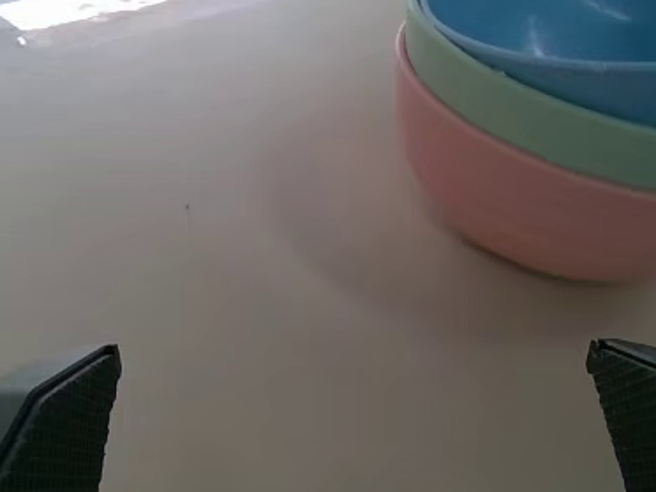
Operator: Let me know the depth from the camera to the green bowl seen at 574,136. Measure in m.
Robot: About 0.181 metres
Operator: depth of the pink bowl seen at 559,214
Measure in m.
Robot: About 0.196 metres
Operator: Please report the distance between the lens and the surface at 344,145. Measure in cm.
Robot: About 27.7 centimetres
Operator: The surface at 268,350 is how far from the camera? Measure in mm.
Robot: About 190 millimetres
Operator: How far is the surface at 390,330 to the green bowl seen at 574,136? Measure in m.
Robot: About 0.071 metres
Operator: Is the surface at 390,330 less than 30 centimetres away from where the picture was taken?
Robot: Yes
